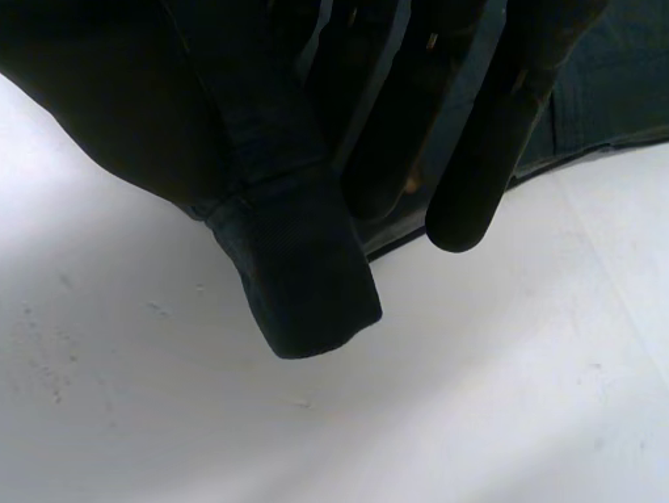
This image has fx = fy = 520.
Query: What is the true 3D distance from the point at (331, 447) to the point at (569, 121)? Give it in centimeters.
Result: 19.4 centimeters
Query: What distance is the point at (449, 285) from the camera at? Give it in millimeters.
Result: 224 millimeters
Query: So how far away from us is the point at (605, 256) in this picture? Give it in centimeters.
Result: 26.5 centimeters
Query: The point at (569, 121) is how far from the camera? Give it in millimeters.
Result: 263 millimeters
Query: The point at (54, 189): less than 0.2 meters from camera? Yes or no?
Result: yes
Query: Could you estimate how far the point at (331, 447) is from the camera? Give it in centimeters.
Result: 18.8 centimeters
